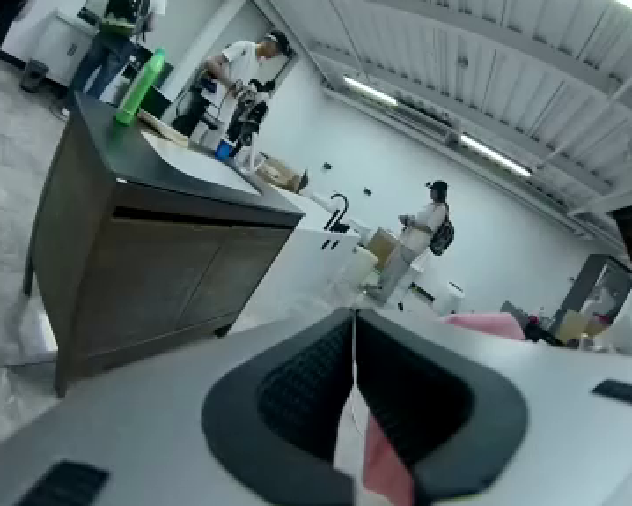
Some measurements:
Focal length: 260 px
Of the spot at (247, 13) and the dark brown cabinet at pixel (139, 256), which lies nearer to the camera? the dark brown cabinet at pixel (139, 256)
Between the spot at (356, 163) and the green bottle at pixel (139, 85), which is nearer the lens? the green bottle at pixel (139, 85)
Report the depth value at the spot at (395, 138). 4.38 m
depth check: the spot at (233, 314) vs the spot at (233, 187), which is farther the spot at (233, 314)
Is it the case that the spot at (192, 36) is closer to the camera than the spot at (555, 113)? no
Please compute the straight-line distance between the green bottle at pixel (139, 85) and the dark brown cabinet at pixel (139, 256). 0.45 m
